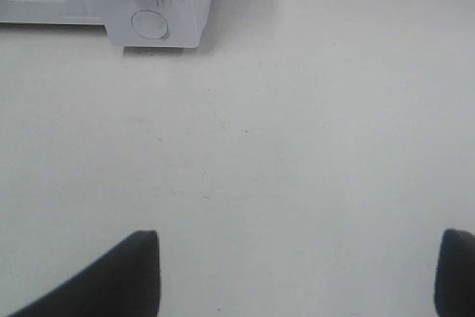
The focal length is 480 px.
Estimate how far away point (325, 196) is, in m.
0.410
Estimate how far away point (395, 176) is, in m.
0.426
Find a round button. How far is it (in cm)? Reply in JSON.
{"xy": [150, 24], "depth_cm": 48.6}
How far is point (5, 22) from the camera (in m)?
0.547
